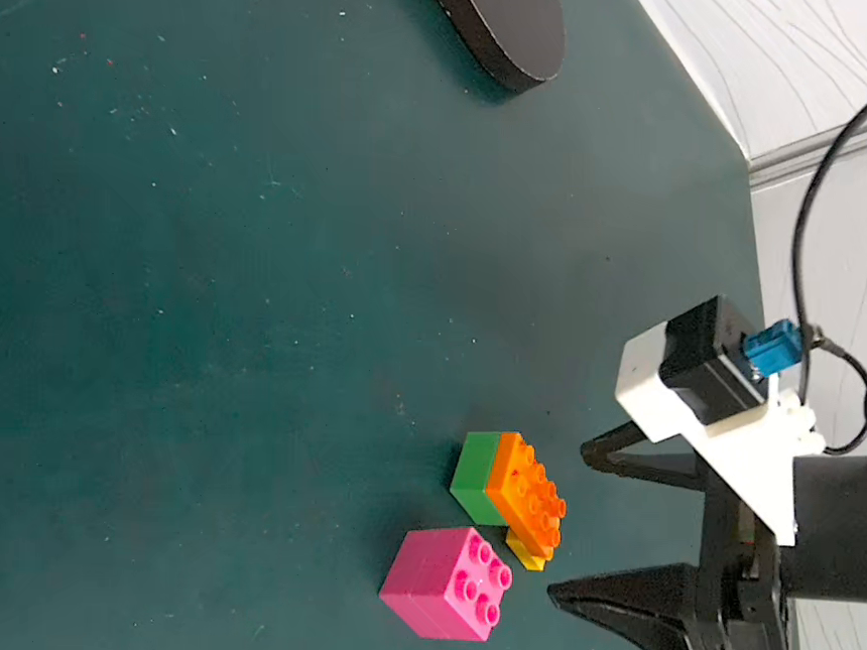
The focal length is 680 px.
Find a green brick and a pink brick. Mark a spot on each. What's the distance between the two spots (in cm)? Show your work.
Green brick: at (481, 442), depth ≈ 32.3 cm
Pink brick: at (448, 581), depth ≈ 26.0 cm
Gap across the image ≈ 4.6 cm
Depth gap = 32.3 - 26.0 = 6.3 cm
Distance = sqrt(gap across the image^2 + depth gap^2) = sqrt(4.6^2 + 6.3^2) = 7.8 cm
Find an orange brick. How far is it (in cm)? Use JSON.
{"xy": [521, 493], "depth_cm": 31.6}
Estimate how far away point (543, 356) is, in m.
0.403
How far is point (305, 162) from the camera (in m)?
0.283
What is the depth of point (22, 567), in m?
0.183
